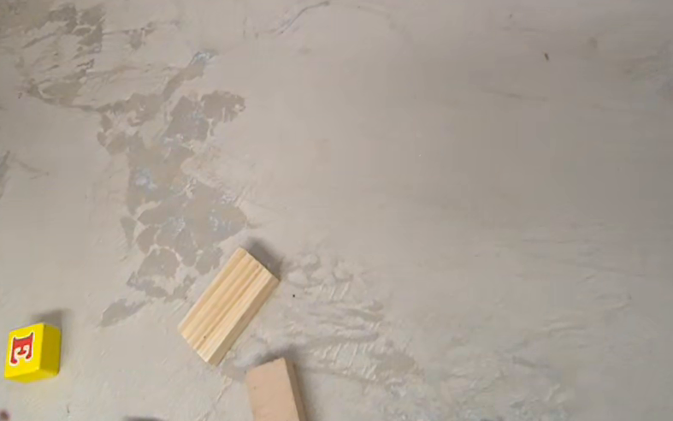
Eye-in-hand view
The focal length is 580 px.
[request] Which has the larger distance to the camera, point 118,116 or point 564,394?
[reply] point 118,116
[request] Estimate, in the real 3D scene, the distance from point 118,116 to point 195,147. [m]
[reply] 0.08
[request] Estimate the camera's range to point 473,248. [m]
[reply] 0.33
